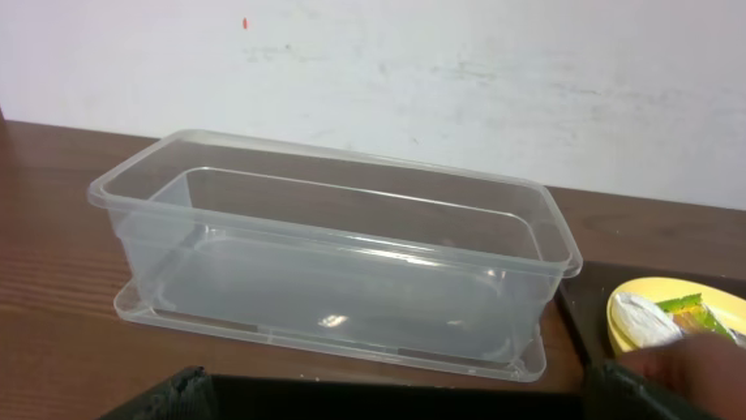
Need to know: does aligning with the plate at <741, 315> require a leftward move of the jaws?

no

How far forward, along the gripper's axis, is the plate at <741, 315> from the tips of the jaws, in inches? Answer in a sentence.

Along where the gripper points, the separation between its tips and the plate at <741, 315> is 9.4 in.

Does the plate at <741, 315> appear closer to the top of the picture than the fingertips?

Yes.

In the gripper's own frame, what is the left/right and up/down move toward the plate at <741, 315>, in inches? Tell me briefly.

Shift 12.3 in right and 6.3 in down.

